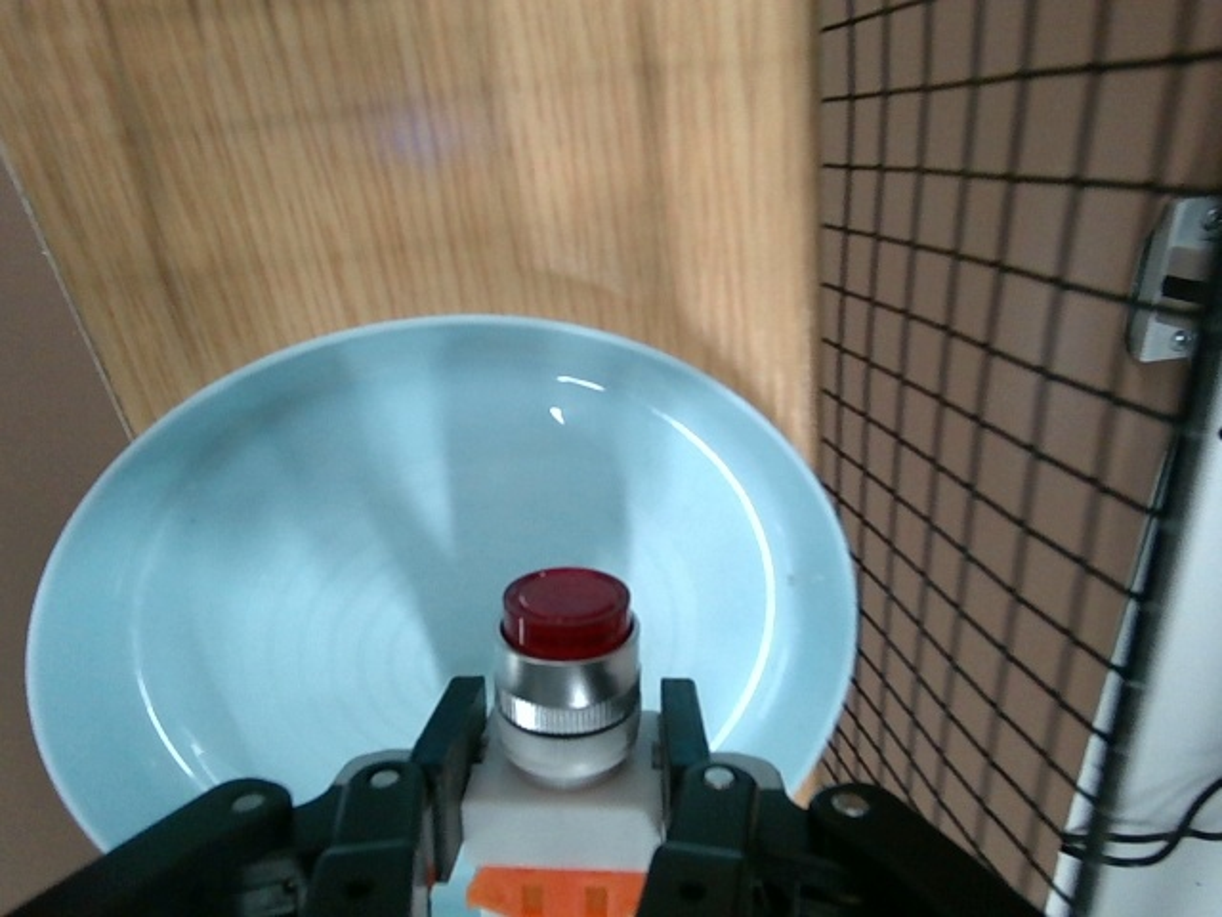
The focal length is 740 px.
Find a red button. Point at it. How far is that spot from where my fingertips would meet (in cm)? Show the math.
Where the fingertips would meet: at (570, 746), depth ≈ 16.4 cm
Red button: at (566, 612), depth ≈ 13.1 cm
Forward = object depth - fingertip depth = 13.1 - 16.4 = -3.3 cm
Right of the fingertips ≈ 0.1 cm
Down from the fingertips ≈ -3.7 cm
Straight-line distance = sqrt(forward^2 + right^2 + down^2) = sqrt((-3.3)^2 + 0.1^2 + (-3.7)^2) = 5.0 cm
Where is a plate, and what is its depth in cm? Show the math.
Location: (270, 591)
Opposite edges: (36, 602), (841, 533)
Span in pixels = sqrt((841 - 36)^2 + (602 - 533)^2) = 808 px
Physical span ≈ 16.6 cm
Distance = focal length * physical span / span in pixels = 740 * 16.6 / 808 = 15.2 cm
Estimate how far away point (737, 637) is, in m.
0.19
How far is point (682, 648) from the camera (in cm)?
19.2
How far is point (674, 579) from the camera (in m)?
0.18
